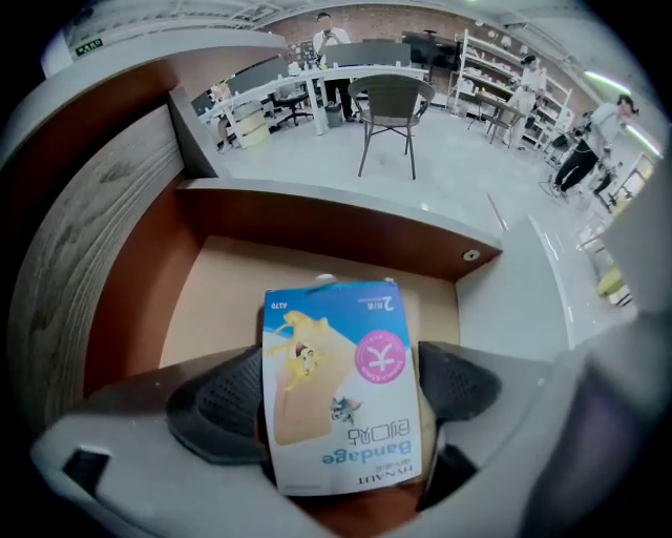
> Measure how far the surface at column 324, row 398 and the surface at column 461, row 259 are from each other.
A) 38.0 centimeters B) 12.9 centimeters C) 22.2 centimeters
B)
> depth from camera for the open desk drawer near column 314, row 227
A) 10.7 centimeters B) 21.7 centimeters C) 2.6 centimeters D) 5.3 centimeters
A)
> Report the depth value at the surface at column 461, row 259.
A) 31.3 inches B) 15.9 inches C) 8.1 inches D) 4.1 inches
D)
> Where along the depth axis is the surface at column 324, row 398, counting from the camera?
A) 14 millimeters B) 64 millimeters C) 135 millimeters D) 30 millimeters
B)
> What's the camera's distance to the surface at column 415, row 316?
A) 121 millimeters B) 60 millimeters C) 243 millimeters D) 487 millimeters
A)
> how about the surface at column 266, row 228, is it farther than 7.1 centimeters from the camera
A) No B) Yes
B)
